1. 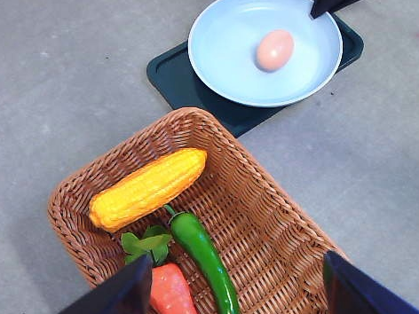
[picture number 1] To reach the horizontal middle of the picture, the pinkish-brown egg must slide left.
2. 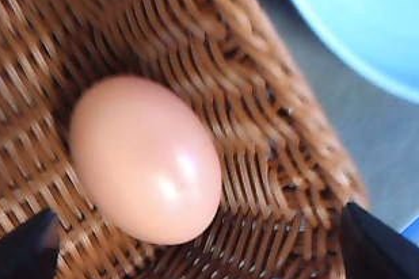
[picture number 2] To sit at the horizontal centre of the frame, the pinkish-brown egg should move right.
